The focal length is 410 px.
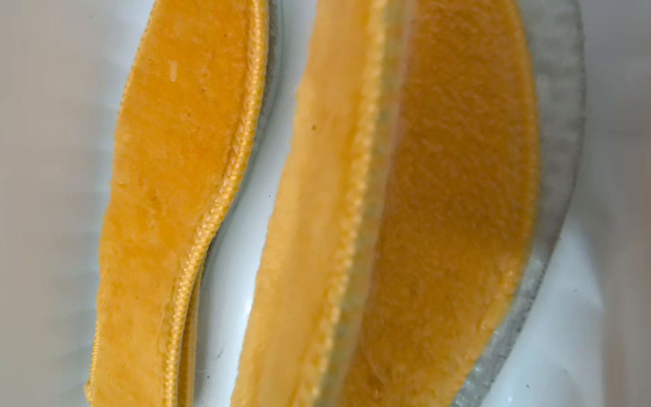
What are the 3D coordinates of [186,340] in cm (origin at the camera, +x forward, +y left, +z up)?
(19.5, 6.9, -6.2)

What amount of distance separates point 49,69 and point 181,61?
7.1cm

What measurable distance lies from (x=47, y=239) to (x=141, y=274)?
0.198ft

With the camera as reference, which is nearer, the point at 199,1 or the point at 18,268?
the point at 199,1

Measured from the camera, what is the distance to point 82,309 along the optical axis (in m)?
0.22

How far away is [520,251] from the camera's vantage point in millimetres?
122

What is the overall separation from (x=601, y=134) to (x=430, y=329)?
0.245 feet

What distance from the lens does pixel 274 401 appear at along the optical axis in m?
0.08

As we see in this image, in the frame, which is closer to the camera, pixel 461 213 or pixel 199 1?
pixel 461 213

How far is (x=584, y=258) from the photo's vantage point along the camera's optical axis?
13.6 cm

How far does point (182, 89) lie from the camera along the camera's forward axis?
16.7 cm

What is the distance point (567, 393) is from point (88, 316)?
0.23m

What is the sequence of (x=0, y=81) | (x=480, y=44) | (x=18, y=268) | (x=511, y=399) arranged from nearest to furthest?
1. (x=480, y=44)
2. (x=511, y=399)
3. (x=0, y=81)
4. (x=18, y=268)

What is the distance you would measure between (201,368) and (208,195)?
0.331ft

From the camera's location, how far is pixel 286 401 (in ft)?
0.25

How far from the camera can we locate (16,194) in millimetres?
184

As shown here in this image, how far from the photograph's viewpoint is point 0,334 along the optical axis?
0.620 feet

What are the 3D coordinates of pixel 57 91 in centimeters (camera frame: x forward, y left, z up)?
(18.6, 13.0, 5.1)

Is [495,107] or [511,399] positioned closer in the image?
[495,107]

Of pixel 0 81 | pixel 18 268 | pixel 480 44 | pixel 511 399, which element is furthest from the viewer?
pixel 18 268

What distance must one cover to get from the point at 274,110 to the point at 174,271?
8.0 centimetres

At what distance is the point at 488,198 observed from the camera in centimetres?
12.1

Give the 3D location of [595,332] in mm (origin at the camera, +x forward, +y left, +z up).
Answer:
(136, -84, -38)
